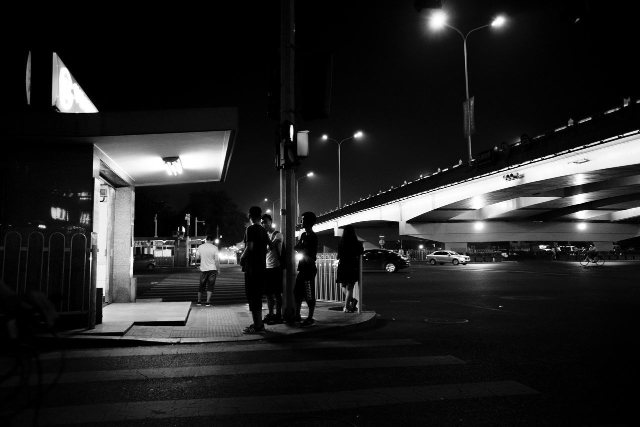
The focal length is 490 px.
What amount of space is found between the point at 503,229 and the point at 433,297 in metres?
51.8

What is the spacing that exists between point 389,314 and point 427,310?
120cm

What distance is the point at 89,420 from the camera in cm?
393

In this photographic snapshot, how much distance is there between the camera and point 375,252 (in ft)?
106

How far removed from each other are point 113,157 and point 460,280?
17.5 m

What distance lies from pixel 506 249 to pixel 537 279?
5825 centimetres

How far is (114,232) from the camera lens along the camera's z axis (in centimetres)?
1254

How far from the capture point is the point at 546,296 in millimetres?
14797

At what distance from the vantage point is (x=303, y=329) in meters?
8.19

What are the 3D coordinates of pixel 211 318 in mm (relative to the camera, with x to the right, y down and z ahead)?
(-2233, 2146, 10102)

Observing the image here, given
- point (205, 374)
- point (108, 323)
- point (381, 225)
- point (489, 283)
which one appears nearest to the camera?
point (205, 374)

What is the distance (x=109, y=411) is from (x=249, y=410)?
3.85 ft

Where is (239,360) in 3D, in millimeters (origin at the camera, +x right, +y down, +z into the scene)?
(-998, 1811, 6082)

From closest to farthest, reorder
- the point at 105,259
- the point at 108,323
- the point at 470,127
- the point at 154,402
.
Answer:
the point at 154,402 < the point at 108,323 < the point at 105,259 < the point at 470,127

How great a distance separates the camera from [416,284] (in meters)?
21.3

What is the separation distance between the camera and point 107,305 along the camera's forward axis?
37.6 ft

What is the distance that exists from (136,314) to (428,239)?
177 feet

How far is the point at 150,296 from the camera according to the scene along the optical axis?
1570 centimetres

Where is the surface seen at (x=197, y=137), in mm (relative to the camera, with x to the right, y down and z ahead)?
(-2339, -1454, 9414)

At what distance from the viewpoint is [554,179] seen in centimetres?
3266

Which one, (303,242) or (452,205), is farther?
(452,205)

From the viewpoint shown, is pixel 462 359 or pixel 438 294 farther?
pixel 438 294

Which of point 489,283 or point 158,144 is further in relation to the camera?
point 489,283
